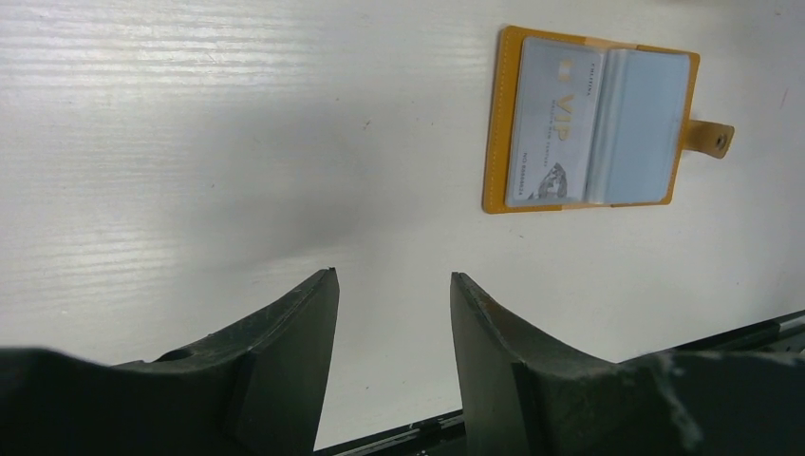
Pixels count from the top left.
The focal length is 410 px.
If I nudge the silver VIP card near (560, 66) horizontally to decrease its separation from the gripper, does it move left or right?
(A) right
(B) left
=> B
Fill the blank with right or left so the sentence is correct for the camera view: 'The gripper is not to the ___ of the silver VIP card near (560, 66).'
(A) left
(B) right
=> B
